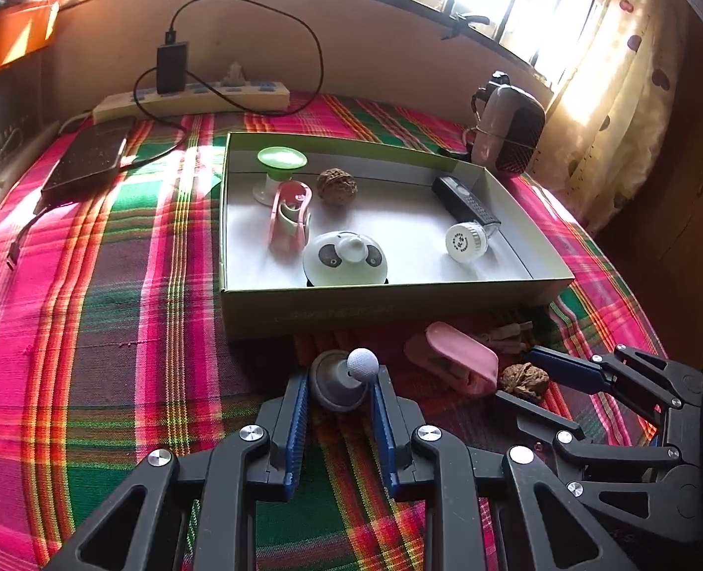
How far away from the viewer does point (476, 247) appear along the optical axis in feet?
0.632

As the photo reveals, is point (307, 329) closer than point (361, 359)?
No

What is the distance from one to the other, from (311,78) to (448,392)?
0.492 meters

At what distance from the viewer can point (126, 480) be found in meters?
0.048

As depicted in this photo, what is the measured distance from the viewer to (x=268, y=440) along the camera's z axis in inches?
2.90

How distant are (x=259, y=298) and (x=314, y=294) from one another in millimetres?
21

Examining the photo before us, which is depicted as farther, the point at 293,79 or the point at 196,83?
the point at 293,79

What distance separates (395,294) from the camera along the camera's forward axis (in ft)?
0.430

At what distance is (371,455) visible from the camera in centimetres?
11.2

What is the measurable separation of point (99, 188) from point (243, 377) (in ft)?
0.634

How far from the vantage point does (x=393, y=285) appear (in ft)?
0.412

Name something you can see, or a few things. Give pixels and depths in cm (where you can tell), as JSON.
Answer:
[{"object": "panda lid", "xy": [344, 256], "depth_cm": 15.1}, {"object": "pink clip", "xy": [287, 218], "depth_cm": 17.0}, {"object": "walnut", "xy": [336, 184], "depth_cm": 19.5}, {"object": "green-topped stand", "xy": [282, 158], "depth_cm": 18.2}, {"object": "black power bank", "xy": [88, 158]}, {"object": "pink case", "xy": [458, 357], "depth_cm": 12.6}]

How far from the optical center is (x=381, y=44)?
0.396 meters

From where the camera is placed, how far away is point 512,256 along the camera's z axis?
24.1 centimetres

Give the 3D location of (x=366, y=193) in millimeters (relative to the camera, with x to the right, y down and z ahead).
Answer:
(13, -73, 234)

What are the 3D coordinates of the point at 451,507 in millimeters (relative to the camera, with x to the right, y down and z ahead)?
(22, 47, 50)

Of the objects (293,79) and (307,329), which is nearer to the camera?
(307,329)

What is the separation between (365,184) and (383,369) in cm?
17.2
